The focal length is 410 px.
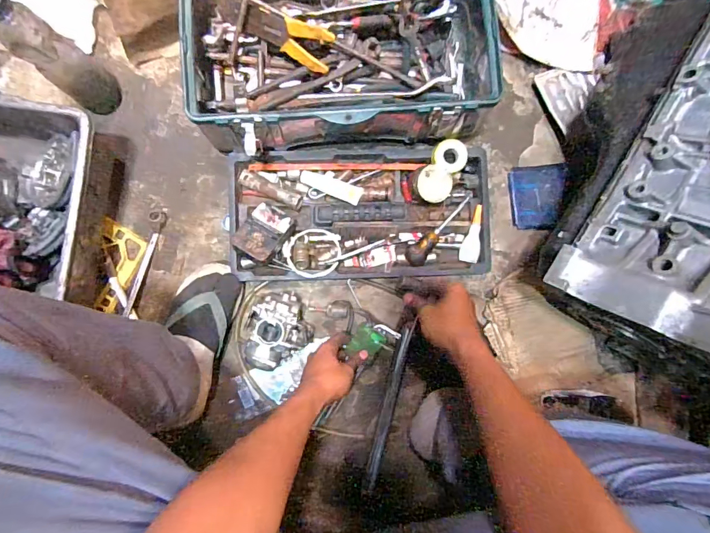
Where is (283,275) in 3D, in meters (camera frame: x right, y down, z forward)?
(-0.121, 0.016, 0.694)

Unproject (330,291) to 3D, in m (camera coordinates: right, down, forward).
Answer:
(-0.043, 0.043, 0.718)

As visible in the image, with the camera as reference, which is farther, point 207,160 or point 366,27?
point 207,160

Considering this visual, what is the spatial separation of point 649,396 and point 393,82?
674 mm

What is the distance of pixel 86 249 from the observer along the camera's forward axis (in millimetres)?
670

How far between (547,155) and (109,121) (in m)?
0.770

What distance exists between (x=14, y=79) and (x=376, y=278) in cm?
69.8

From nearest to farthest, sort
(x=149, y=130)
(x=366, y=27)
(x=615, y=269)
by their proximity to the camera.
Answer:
(x=615, y=269) < (x=366, y=27) < (x=149, y=130)

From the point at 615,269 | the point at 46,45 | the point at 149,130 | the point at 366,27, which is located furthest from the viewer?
the point at 149,130

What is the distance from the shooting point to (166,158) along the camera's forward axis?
0.717 meters

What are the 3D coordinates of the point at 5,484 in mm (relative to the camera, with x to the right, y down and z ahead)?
(-237, 147, 279)

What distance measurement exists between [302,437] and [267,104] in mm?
478

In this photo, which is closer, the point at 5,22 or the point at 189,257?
the point at 5,22

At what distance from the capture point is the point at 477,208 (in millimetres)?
694

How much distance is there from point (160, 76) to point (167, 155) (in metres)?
0.135

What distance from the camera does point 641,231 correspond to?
1.553ft

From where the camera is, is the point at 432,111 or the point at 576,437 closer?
the point at 576,437

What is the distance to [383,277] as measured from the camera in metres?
0.691

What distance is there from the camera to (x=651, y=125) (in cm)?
49.6

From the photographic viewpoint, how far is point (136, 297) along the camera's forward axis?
68.0 centimetres

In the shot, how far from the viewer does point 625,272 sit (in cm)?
44.7

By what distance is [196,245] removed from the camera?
0.701 m

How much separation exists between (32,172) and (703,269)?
3.024ft
